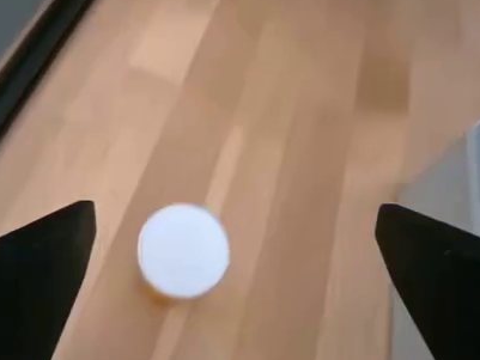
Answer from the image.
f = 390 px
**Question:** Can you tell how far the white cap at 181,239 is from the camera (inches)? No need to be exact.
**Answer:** I'd say 8 inches.

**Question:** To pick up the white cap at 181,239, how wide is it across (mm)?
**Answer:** Around 45 millimeters, I'd say.

